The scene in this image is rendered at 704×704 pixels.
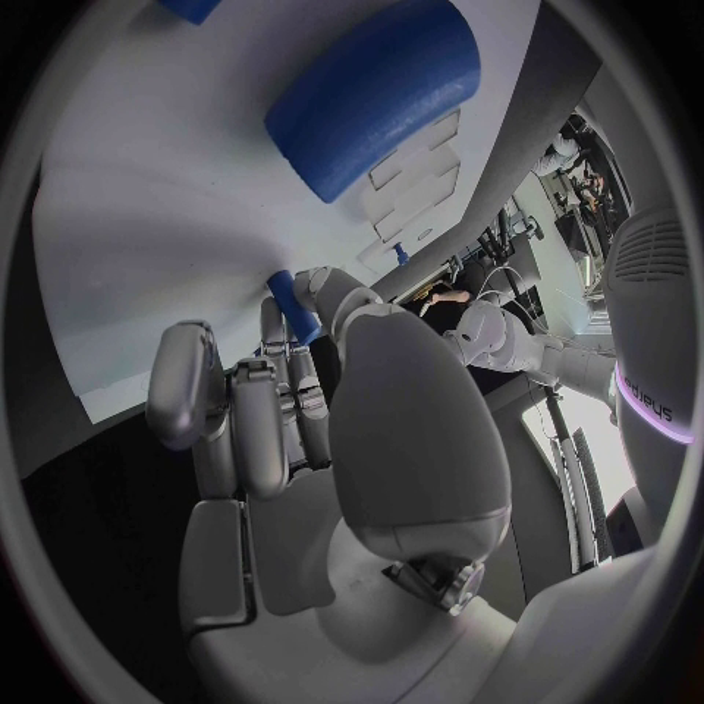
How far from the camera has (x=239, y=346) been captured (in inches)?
8.52

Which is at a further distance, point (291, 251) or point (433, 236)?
point (433, 236)

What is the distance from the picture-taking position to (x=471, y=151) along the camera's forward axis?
0.112m

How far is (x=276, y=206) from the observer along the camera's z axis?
8.3 cm

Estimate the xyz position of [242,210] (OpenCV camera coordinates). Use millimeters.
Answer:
(-47, -50, 72)

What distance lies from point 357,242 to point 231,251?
0.378 ft

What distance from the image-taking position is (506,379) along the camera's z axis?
2393mm

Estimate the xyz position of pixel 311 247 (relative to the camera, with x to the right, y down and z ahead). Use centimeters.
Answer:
(-2.6, -6.1, 13.5)

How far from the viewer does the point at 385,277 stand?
388 mm

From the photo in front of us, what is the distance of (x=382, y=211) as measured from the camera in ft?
0.361

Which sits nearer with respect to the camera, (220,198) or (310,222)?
(220,198)

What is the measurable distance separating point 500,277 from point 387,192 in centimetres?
163.1

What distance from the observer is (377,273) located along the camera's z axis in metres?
0.291

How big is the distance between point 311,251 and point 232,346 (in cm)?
13.2

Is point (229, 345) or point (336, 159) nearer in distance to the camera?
point (336, 159)

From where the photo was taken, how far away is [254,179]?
0.209 ft

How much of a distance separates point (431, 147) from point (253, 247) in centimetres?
10.8
